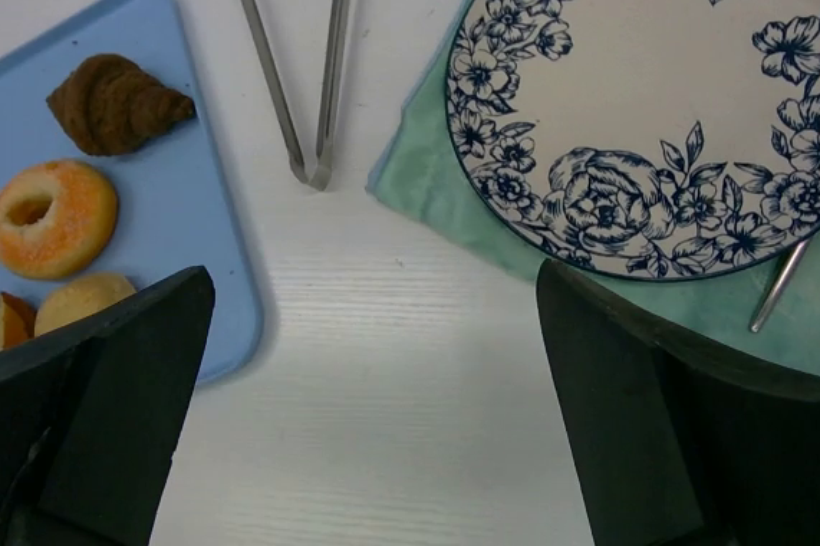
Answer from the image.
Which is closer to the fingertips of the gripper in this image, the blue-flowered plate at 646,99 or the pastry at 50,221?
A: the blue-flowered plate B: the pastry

A

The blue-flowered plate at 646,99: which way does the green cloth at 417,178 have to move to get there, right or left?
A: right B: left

A

